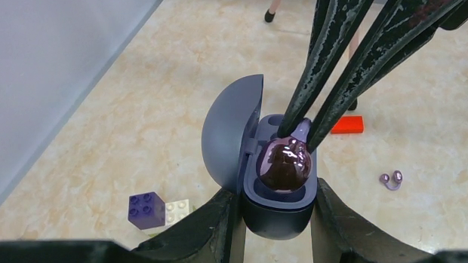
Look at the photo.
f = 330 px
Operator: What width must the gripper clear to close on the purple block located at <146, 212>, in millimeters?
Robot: 43 mm
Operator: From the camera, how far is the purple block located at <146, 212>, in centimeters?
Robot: 38.6 cm
